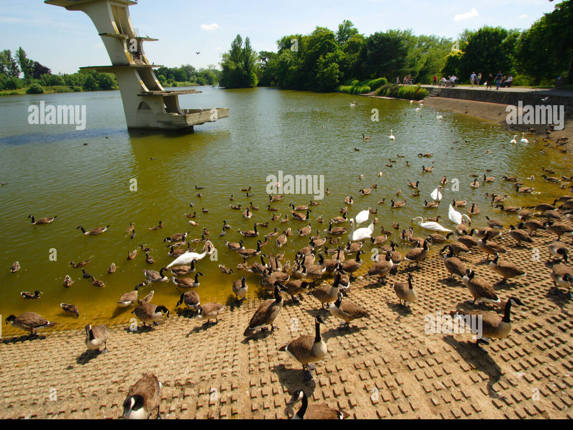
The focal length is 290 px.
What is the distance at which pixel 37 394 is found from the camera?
7846 millimetres

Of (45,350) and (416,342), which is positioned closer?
(416,342)

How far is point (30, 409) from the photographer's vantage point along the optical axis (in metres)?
7.38

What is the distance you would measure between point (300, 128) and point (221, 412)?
4207 centimetres

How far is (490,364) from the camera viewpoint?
287 inches

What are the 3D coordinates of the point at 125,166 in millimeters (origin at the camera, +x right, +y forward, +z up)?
(-16323, 30077, 4944)

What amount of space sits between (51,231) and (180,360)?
49.9ft

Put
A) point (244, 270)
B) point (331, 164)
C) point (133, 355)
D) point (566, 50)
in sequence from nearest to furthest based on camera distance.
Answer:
1. point (133, 355)
2. point (244, 270)
3. point (331, 164)
4. point (566, 50)

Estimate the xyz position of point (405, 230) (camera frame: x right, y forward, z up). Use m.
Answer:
(6.78, 16.30, -0.83)

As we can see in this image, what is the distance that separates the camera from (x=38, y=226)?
18.9 metres

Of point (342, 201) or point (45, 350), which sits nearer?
point (45, 350)

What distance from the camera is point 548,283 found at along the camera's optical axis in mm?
10364

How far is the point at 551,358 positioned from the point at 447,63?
82961 mm

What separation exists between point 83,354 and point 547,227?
66.4ft

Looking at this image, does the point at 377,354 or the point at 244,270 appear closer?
the point at 377,354

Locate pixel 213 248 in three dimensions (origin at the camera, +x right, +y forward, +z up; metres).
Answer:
(-3.72, 15.08, -1.69)

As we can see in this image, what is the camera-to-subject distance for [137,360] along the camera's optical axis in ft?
29.0

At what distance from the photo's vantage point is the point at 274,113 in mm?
60901

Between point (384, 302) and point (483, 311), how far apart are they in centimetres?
308

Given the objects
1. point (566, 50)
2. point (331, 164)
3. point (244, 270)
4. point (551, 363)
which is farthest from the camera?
point (566, 50)

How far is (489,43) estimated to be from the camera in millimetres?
59740

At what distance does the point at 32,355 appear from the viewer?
9.80 m

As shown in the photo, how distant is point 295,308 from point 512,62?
76938mm
